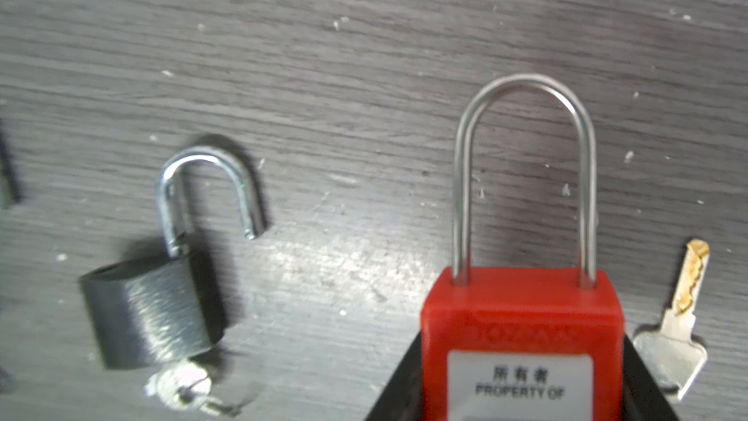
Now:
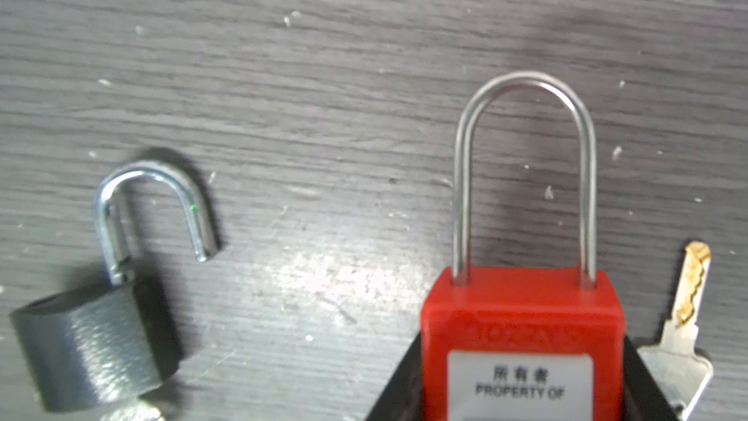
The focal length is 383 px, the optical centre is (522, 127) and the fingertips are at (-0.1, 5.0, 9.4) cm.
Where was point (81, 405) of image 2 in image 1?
[139, 363]
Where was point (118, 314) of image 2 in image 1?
[176, 282]
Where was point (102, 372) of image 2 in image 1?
[160, 335]
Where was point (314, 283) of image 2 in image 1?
[350, 263]
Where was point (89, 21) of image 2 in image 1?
[156, 18]
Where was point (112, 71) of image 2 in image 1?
[175, 63]
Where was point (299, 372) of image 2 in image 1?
[332, 343]
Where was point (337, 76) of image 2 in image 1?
[379, 77]
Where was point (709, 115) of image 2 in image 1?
[713, 126]
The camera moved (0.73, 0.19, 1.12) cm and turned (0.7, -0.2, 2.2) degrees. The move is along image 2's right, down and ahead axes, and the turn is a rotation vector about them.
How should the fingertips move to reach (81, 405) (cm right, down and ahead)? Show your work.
Match in image 1: (139, 363)
Lens distortion: small
With the camera's turn undone = (139, 363) rotated by (-0.7, 0.2, -2.2) degrees = (148, 383)
Shift in x = 148 - 81 = 67 px
Pixels from centre = 148 - 522 = -374 px
Depth = (focal length * move right - pixels from centre * move ahead) / shift = (383 * 0.73 - (-374) * 1.12) / 67 = (279.59 - (-418.88)) / 67 = 698.47 / 67 = 10.4 cm
Right of the camera ~ -12.0 cm
Down from the camera ~ 7.1 cm
Offset = (right, down, depth) - fingertips = (-12.0, 7.1, 10.4) - (-0.1, 5.0, 9.4) = (-11.9, 2.1, 1.0) cm
Between the fingers? no
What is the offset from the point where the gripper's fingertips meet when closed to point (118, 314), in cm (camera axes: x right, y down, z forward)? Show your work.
Match in image 1: (176, 282)
Lens distortion: small
With the camera's turn undone = (176, 282) rotated by (-0.7, 0.2, -2.2) degrees = (183, 300)
Shift in x = 183 - 118 = 65 px
Pixels from centre = 183 - 522 = -339 px
Depth = (focal length * move right - pixels from centre * move ahead) / shift = (383 * 0.73 - (-339) * 1.12) / 65 = (279.59 - (-379.68)) / 65 = 659.27 / 65 = 10.1 cm
Right of the camera ~ -10.7 cm
Down from the camera ~ 4.6 cm
Offset = (right, down, depth) - fingertips = (-10.7, 4.6, 10.1) - (-0.1, 5.0, 9.4) = (-10.6, -0.4, 0.7) cm
Between the fingers? no
